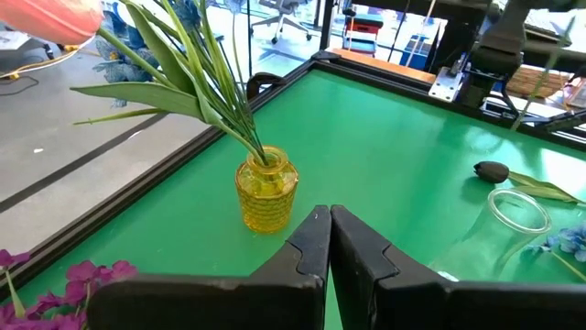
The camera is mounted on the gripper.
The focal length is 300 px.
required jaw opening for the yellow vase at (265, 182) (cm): 6.4
